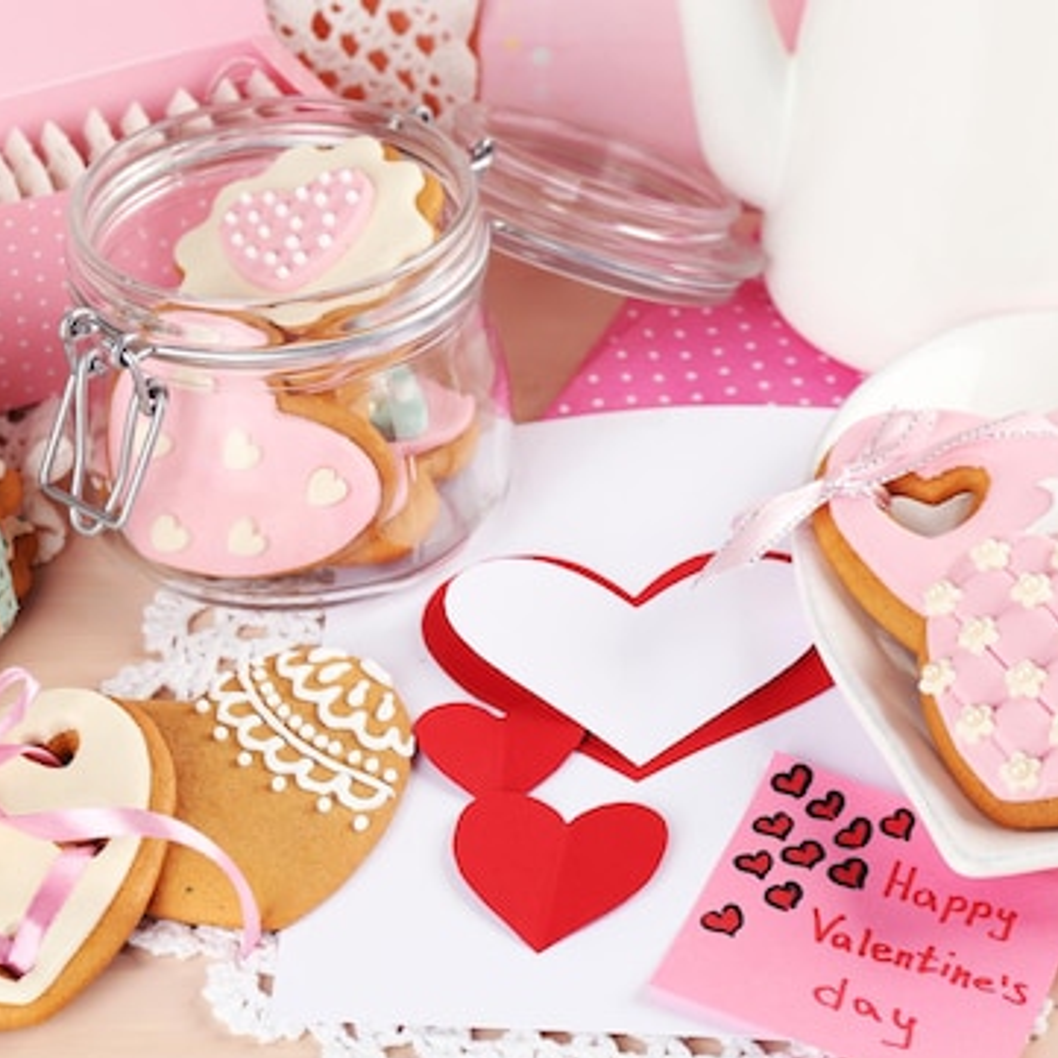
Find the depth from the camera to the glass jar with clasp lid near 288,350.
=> around 68.7 centimetres
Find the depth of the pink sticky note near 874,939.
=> around 62.8 centimetres
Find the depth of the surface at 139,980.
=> around 63.6 centimetres
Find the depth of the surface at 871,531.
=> around 67.3 centimetres
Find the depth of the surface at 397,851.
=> around 65.8 centimetres
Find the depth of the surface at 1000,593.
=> around 64.8 centimetres
